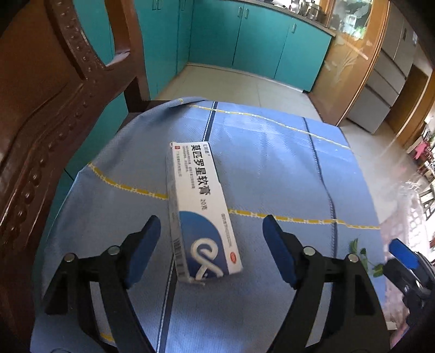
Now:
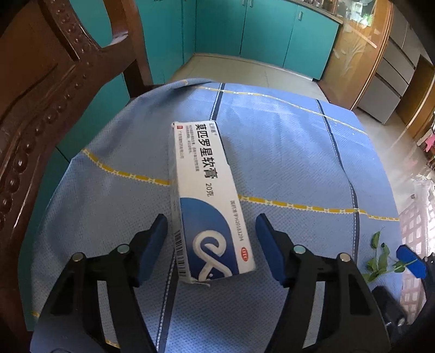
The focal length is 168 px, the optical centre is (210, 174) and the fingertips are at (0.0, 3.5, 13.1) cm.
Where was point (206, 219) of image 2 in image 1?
[201, 229]
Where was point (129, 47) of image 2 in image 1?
[131, 64]
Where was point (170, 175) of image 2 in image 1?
[168, 190]
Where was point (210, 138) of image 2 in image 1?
[204, 159]
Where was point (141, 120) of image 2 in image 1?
[140, 137]
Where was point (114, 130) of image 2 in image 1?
[116, 146]
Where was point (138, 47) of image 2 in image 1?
[138, 64]
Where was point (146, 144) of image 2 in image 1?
[146, 160]
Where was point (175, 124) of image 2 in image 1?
[173, 144]
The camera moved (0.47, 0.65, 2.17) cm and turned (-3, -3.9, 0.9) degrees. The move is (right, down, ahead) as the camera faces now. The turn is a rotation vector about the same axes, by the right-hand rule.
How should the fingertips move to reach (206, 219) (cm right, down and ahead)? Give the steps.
Same point in image 1: (201, 229)
Lens distortion: small
Without the rotation = (201, 229) rotated by (3, 3.9, -0.9) degrees = (213, 219)
Disparity in x = 213 - 206 = 7 px, too small to triangulate
Estimated depth ~ 10.2 cm
Right of the camera = (x - centre x) * depth / focal length = (206 - 210) * 10.2 / 168 = -0.2 cm
Down from the camera = (y - centre y) * depth / focal length = (219 - 174) * 10.2 / 168 = 2.7 cm
From the fingertips = (right, down, depth) - fingertips = (-0.2, 2.7, 10.2) - (0.0, 3.5, 13.1) = (-0.2, -0.8, -2.9) cm
Between the fingers? maybe
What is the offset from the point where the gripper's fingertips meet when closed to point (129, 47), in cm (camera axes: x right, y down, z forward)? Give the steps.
Same point in image 1: (131, 64)
Lens distortion: too large to triangulate
Estimated depth ~ 14.1 cm
Right of the camera ~ -9.8 cm
Down from the camera ~ -15.6 cm
From the fingertips = (right, down, depth) - fingertips = (-9.8, -15.6, 14.1) - (0.0, 3.5, 13.1) = (-9.8, -19.1, 1.0) cm
Between the fingers? no
